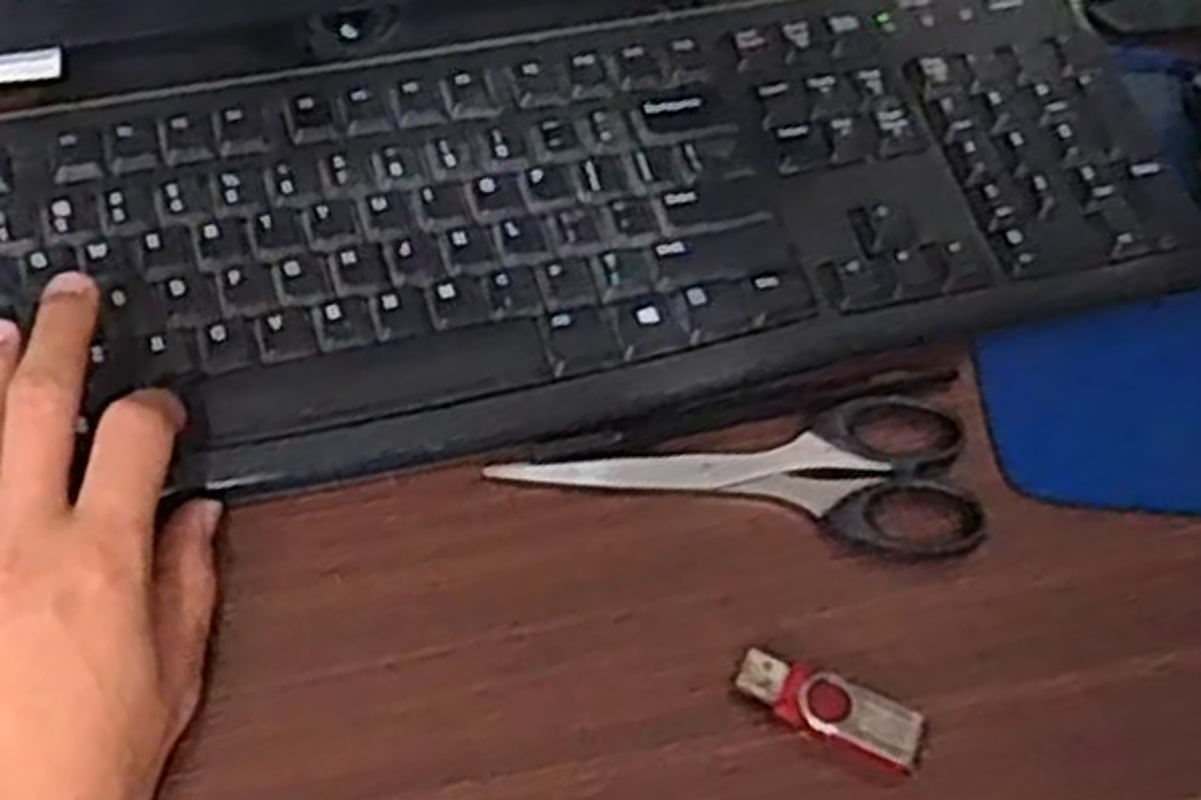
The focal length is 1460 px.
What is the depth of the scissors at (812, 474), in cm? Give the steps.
Opposite edges: (499, 464), (961, 556)
Real size across the view ≈ 15.0 cm
Size in pixels = √((961 - 499)² + (556 - 464)²) = 471 px
Distance = focal length · real size / size in pixels = 1460 · 15.0 / 471 = 46.5 cm
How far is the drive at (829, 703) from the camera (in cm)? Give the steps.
Opposite edges: (736, 668), (924, 746)
Real size across the view ≈ 5.9 cm
Size in pixels = √((924 - 736)² + (746 - 668)²) = 204 px
Distance = focal length · real size / size in pixels = 1460 · 5.9 / 204 = 42.2 cm
